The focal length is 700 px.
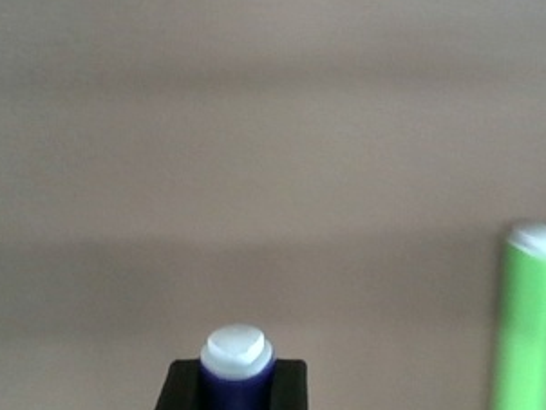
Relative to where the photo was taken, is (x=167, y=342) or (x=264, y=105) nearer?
(x=264, y=105)

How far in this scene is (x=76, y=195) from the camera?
0.686ft

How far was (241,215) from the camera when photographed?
21.3 cm

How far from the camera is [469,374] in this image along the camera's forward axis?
0.782 feet

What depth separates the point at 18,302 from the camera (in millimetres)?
222

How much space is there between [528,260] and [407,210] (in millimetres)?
41

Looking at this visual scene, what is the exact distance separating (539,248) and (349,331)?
65mm

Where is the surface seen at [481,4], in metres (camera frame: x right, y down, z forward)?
(0.059, -0.056, 0.191)

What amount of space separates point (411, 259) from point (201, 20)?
0.097m

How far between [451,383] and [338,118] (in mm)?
101

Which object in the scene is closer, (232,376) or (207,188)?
(232,376)

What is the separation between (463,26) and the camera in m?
0.193

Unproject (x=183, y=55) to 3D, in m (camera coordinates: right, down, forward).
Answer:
(-0.025, -0.042, 0.194)

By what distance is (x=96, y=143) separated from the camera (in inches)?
8.00

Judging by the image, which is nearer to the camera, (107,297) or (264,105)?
(264,105)

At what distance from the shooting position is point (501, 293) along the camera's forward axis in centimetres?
22.6

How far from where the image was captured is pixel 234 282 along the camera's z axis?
22.2 cm

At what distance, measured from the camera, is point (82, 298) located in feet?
0.729

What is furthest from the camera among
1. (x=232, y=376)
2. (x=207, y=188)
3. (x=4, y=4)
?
(x=207, y=188)

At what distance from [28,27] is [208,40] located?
0.050 meters

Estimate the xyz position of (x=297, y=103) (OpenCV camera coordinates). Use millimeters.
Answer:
(7, -29, 201)

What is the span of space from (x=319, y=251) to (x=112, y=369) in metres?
0.077

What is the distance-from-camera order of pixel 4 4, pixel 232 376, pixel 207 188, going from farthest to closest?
pixel 207 188 → pixel 4 4 → pixel 232 376
